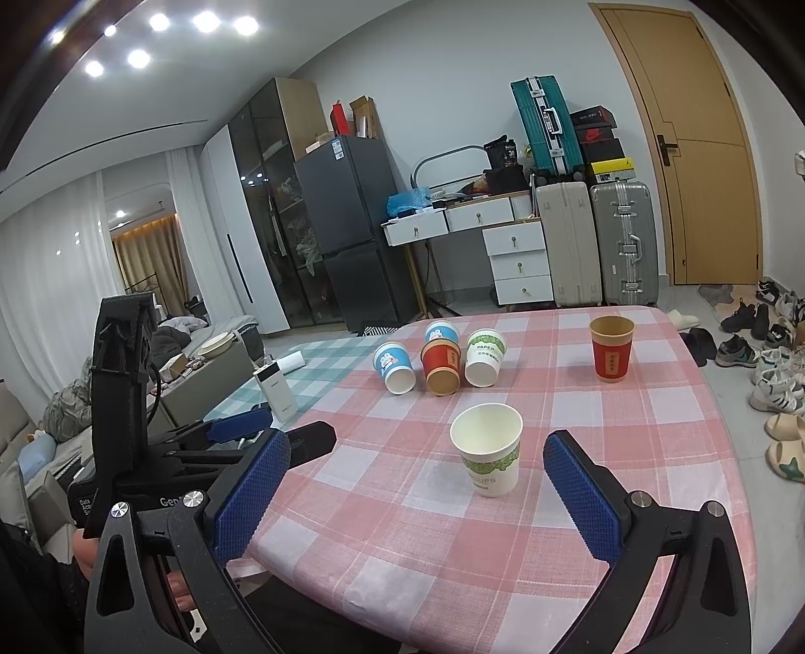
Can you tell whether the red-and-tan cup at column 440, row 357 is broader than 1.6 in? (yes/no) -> yes
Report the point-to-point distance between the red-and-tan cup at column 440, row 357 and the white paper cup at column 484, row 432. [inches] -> approx. 8.5 in
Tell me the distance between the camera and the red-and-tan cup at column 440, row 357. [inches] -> approx. 20.5 in
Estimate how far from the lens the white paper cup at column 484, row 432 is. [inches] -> approx. 12.7 in
